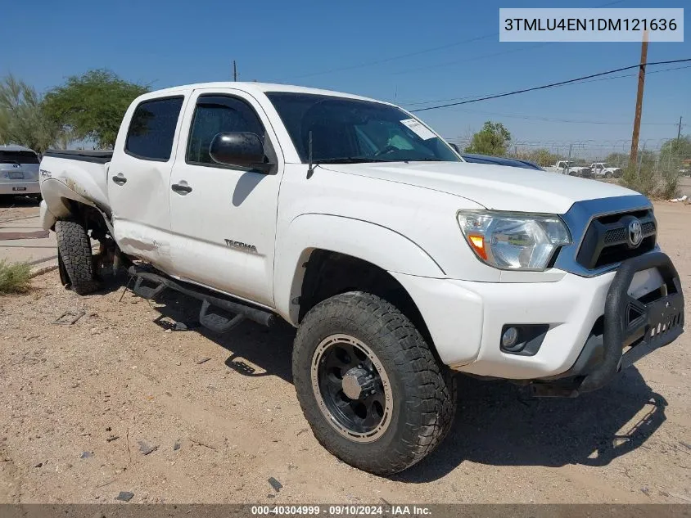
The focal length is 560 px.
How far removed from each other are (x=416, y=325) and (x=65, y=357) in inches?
120

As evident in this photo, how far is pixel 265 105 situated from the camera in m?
3.49

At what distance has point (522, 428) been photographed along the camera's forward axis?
11.2 feet

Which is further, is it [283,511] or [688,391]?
[688,391]

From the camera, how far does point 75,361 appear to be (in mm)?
4323

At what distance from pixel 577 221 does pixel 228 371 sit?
2.76 meters

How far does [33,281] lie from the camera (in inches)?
264

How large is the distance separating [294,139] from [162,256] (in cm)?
157

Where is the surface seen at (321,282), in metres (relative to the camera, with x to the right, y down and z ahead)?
(-0.14, 0.14, 3.29)

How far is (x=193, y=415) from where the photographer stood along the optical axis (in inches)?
139

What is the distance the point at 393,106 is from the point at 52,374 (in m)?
3.23

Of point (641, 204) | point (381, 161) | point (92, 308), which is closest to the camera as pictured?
point (641, 204)

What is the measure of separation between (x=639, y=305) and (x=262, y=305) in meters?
2.10

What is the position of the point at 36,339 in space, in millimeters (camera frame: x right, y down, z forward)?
(-2635, 684, 4783)

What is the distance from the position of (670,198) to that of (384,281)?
21.9 meters

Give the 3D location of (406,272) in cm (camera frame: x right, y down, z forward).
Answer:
(27, 6, 252)

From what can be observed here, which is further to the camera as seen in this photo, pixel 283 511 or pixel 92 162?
pixel 92 162

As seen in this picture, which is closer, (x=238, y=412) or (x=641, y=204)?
(x=641, y=204)

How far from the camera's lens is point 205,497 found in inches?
107

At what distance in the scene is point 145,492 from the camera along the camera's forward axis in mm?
2757

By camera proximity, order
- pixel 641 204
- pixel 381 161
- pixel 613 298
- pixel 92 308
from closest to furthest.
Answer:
pixel 613 298 < pixel 641 204 < pixel 381 161 < pixel 92 308

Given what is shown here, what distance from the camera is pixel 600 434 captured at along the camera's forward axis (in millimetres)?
3325

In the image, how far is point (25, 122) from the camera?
33017mm
